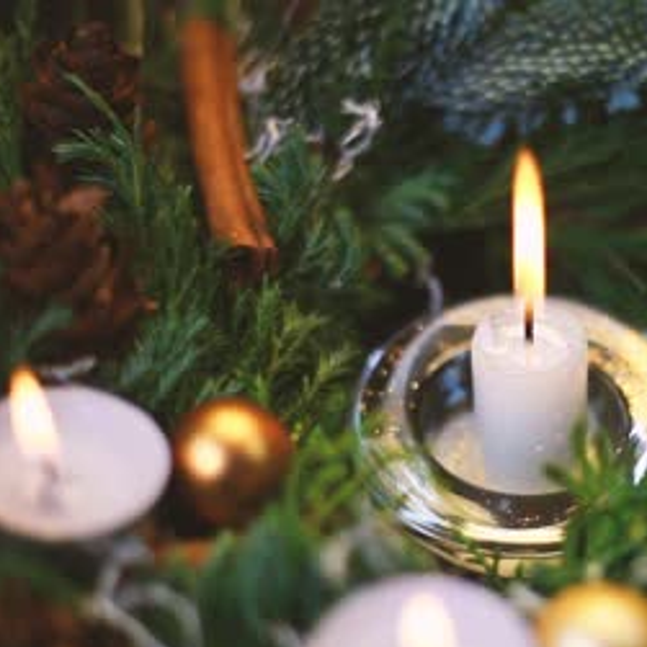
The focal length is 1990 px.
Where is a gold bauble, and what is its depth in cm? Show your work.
Pixel: (230, 460)
Edge pixels: (215, 524), (246, 400)
Size in the image = √((246 - 215)² + (524 - 400)²) = 128 px
Real size ≈ 2.2 cm
Distance from the camera = focal length · real size / size in the image = 1990 · 2.2 / 128 = 34.2 cm
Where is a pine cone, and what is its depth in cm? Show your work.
Pixel: (65, 261)
Edge pixels: (14, 186), (122, 341)
Size in the image = √((122 - 14)² + (341 - 186)²) = 189 px
Real size ≈ 3.4 cm
Distance from the camera = focal length · real size / size in the image = 1990 · 3.4 / 189 = 35.8 cm
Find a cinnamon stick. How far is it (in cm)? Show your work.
Pixel: (222, 145)
Edge pixels: (194, 19), (251, 277)
Size in the image = √((251 - 194)² + (277 - 19)²) = 264 px
Real size ≈ 5.7 cm
Distance from the camera = focal length · real size / size in the image = 1990 · 5.7 / 264 = 43.0 cm
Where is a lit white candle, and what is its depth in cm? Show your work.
Pixel: (527, 362)
Edge pixels: (524, 493), (532, 155)
Size in the image = √((532 - 524)² + (493 - 155)²) = 338 px
Real size ≈ 6.7 cm
Distance from the camera = focal length · real size / size in the image = 1990 · 6.7 / 338 = 39.4 cm
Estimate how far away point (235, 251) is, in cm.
40.1
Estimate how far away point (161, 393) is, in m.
0.37
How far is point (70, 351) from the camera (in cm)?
35.7
